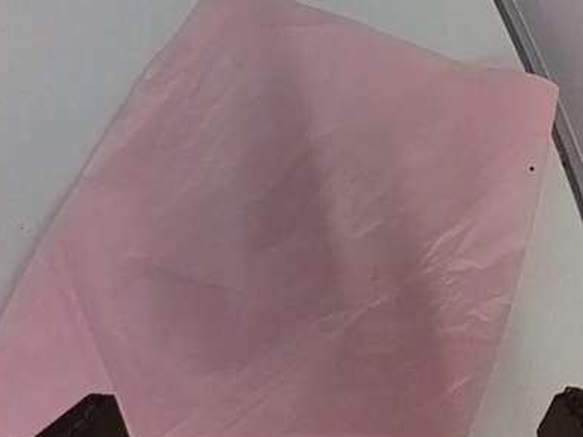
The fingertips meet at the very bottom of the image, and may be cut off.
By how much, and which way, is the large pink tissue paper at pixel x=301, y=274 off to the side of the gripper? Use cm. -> Looks like 2.0 centimeters left.
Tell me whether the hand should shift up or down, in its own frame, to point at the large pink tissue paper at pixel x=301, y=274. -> Shift down.
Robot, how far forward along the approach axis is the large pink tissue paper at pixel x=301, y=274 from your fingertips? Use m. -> I'd say 0.175 meters.
